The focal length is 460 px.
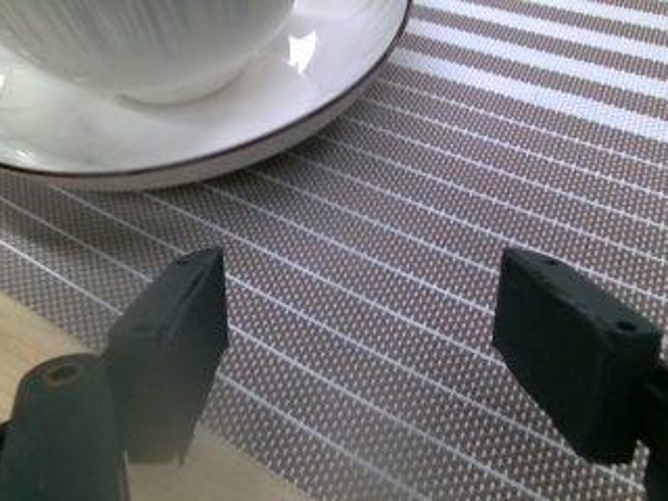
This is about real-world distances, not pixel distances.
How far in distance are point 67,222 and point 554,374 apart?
15.2 cm

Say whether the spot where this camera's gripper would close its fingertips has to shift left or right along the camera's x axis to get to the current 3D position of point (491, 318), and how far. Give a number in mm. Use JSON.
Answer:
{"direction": "right", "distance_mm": 38}

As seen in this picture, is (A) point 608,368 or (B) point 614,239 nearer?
(A) point 608,368

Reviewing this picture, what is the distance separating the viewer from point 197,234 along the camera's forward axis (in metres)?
0.147

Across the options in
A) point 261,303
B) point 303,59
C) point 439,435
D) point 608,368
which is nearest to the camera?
point 608,368

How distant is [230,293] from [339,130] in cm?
7.4

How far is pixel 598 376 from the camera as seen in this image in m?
0.066

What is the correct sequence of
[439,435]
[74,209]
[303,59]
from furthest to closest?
[303,59]
[74,209]
[439,435]

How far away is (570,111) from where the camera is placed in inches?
6.60

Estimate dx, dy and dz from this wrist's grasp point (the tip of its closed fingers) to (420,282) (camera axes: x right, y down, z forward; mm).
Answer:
(19, 3, 21)

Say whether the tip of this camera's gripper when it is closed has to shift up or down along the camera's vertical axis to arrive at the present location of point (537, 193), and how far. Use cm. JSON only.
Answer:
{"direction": "up", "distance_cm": 2.5}

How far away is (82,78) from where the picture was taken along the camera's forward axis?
0.420ft

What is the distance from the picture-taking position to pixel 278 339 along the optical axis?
0.127 metres

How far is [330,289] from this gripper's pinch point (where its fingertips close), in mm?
23

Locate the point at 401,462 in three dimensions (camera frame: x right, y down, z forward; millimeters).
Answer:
(16, 51, 109)

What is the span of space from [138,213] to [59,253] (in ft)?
0.091

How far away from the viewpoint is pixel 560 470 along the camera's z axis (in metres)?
0.106

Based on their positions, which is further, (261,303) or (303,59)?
(303,59)

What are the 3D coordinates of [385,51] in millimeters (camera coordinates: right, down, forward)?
(16, -61, 139)

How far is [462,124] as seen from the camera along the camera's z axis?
167 millimetres

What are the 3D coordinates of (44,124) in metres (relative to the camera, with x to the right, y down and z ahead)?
(-0.108, -0.047, 0.165)

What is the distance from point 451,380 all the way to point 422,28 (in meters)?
0.156

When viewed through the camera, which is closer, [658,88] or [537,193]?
[537,193]

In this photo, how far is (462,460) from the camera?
10.8cm

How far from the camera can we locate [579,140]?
160 mm

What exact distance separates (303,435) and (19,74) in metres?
0.181

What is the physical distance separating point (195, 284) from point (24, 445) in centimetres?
3.2
